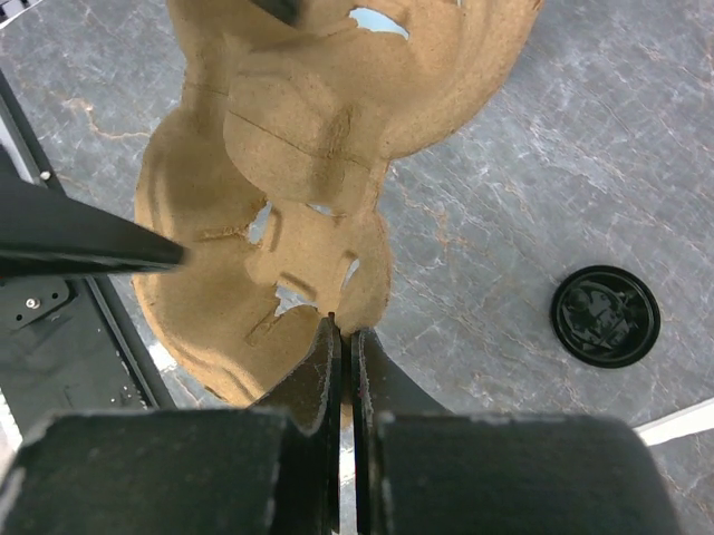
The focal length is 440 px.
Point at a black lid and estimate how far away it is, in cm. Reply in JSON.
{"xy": [604, 309], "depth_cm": 39.3}
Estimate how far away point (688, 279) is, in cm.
39.9
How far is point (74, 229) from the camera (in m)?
0.103
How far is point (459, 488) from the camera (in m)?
0.031
